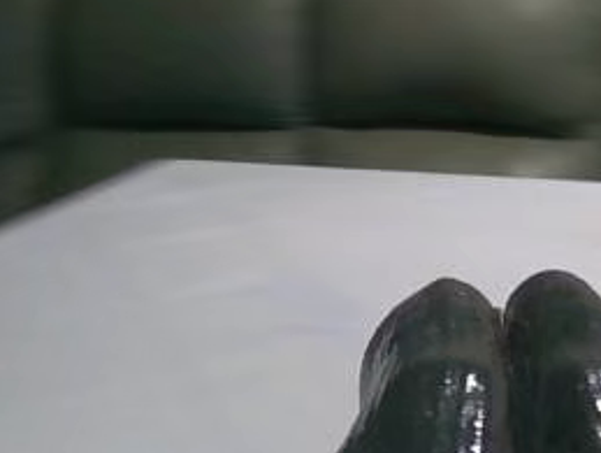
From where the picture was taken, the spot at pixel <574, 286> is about nine centimetres away.
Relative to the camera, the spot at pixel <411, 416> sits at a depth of seven centimetres.
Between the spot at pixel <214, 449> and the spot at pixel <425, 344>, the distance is thirty-two centimetres.
